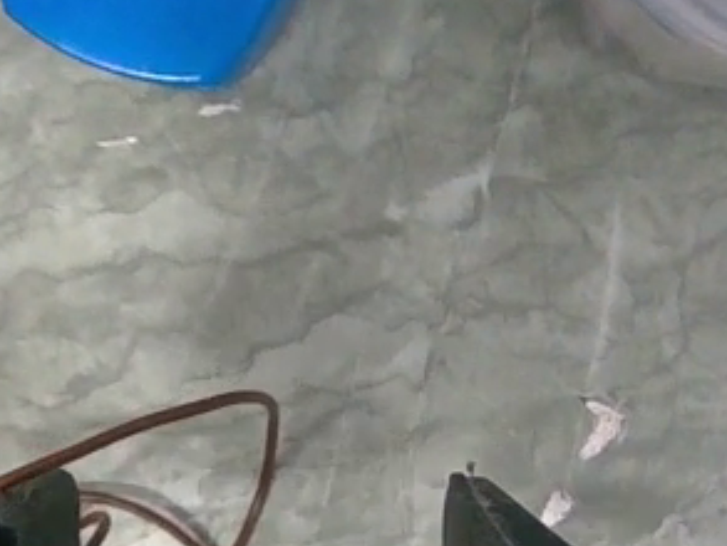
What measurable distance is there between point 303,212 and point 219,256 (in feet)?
0.051

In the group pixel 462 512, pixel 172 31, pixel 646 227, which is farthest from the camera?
pixel 646 227

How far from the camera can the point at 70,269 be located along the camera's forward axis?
17.5cm

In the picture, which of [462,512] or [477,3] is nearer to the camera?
[462,512]

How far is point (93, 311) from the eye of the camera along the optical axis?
0.176 meters

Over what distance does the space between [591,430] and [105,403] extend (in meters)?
0.080

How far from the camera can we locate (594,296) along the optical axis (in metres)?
0.172

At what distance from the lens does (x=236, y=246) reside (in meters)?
0.174

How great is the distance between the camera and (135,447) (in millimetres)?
178

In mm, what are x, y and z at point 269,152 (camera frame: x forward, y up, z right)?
(172, 19, -15)

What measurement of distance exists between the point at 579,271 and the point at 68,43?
0.084 metres

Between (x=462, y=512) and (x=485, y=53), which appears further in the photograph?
(x=485, y=53)

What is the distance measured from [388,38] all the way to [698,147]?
1.97 inches

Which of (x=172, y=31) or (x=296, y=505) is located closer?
(x=172, y=31)

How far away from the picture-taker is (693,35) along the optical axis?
122 mm

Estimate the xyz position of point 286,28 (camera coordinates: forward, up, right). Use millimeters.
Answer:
(170, 37, -12)

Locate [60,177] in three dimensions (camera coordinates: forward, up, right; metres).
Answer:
(0.173, 0.015, -0.049)

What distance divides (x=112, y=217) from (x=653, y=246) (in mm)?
86

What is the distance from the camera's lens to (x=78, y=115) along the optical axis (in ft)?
0.566

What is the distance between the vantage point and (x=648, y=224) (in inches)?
6.72

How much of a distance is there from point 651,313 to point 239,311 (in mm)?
65

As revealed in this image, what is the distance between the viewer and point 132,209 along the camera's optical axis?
174mm

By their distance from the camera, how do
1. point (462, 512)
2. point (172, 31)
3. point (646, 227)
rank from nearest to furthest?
point (462, 512) → point (172, 31) → point (646, 227)
